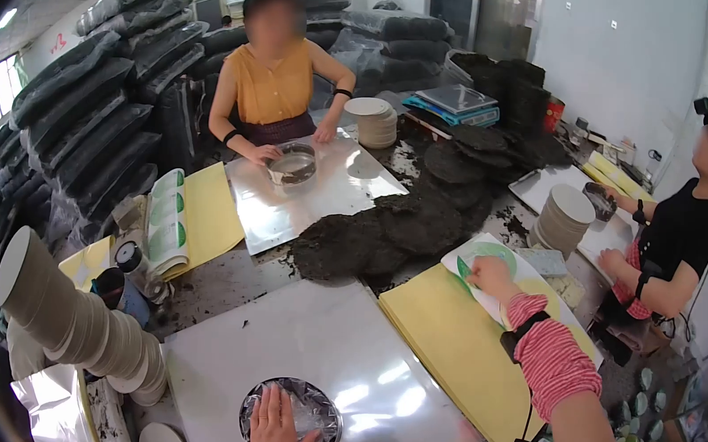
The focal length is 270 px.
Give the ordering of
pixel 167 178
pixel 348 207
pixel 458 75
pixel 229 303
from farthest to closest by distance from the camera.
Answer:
pixel 458 75
pixel 167 178
pixel 348 207
pixel 229 303

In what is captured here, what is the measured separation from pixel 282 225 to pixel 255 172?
0.333 meters

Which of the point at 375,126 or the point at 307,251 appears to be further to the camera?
the point at 375,126

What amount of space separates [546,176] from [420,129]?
1.946ft

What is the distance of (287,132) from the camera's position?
3.405 ft

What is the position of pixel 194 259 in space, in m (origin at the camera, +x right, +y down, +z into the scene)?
(-0.454, 0.108, 0.677)

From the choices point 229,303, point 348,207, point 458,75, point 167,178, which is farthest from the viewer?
point 458,75

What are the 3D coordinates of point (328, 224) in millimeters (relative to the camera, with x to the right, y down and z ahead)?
(-66, 9, 700)

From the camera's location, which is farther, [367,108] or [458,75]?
[458,75]

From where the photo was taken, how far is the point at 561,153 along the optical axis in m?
0.941

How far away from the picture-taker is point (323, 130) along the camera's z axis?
1.033 m

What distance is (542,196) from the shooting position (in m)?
0.823

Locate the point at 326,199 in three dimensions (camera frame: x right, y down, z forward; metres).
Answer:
(-0.083, -0.065, 0.831)

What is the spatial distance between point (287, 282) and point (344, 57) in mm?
1721

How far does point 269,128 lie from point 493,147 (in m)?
0.835

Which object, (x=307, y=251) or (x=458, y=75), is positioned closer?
(x=307, y=251)

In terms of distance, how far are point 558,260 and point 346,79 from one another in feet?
3.374

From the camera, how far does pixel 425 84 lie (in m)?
2.215

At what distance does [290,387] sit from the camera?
15.77 inches

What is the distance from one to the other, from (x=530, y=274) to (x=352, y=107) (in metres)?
0.790

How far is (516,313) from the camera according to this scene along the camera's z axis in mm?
389

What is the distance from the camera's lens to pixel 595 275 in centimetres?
58.4

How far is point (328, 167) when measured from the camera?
0.966m
